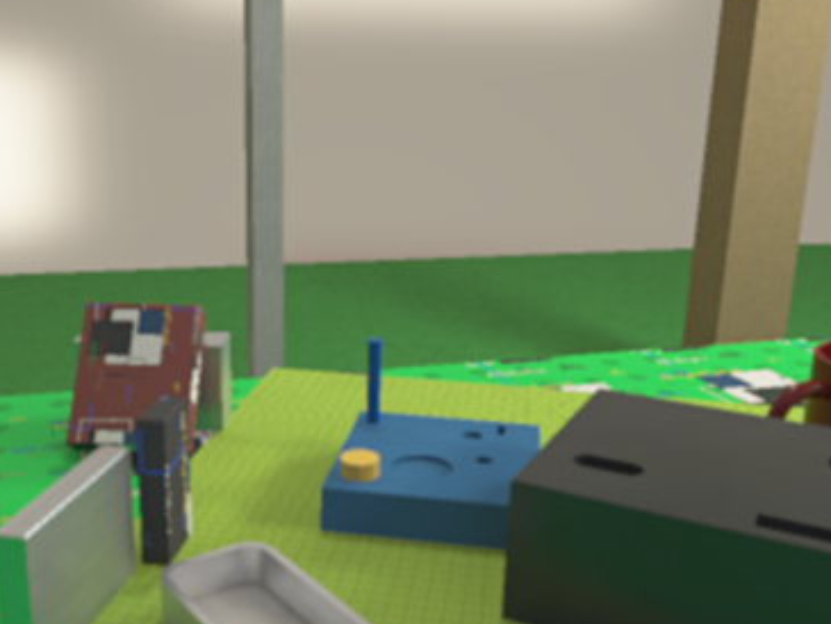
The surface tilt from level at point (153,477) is 90°.
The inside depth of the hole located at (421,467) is 0.3 centimetres.
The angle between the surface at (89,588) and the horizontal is 90°.
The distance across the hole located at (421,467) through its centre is 3.4 centimetres.
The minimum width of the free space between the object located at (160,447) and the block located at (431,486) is 6.6 centimetres.
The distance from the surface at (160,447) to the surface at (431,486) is 14.3 centimetres.
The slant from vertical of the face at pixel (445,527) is 0°.
